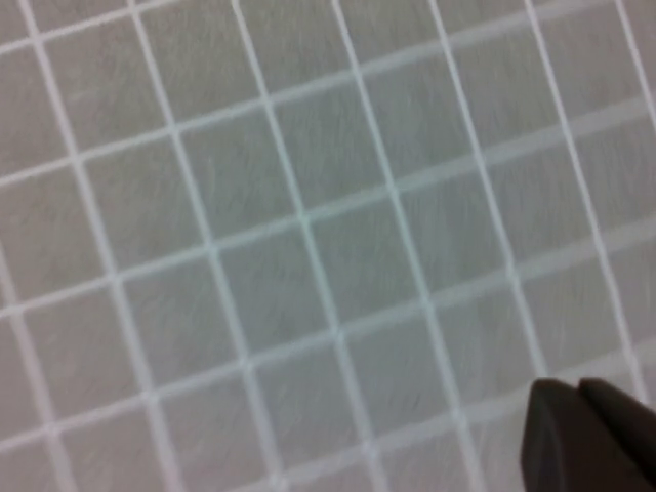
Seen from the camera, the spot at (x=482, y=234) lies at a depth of 11 inches.
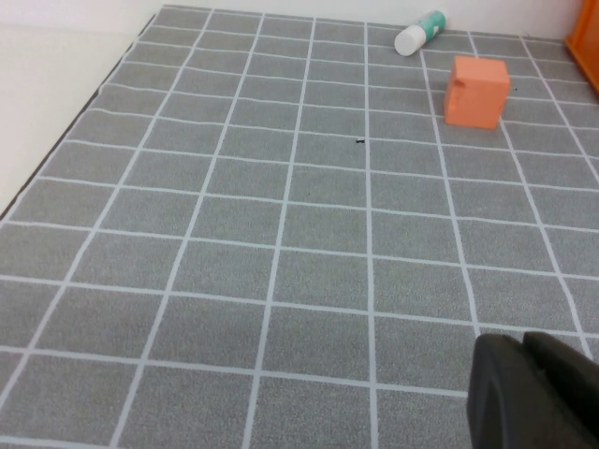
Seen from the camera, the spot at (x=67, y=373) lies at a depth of 10 inches.
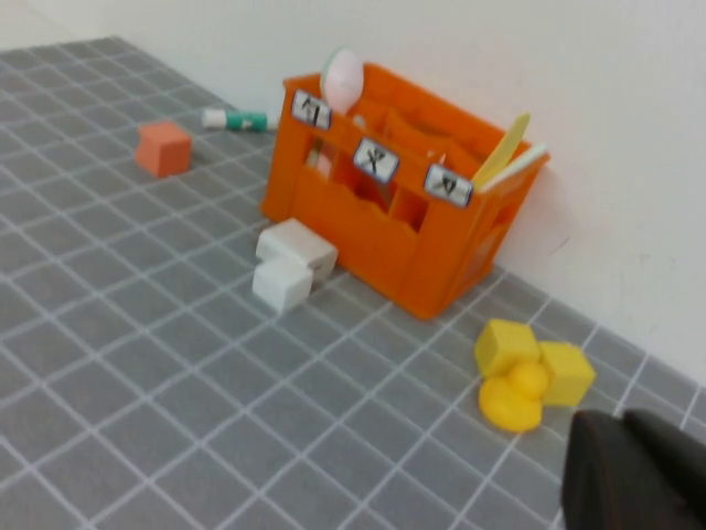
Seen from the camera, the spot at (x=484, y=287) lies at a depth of 25 inches.
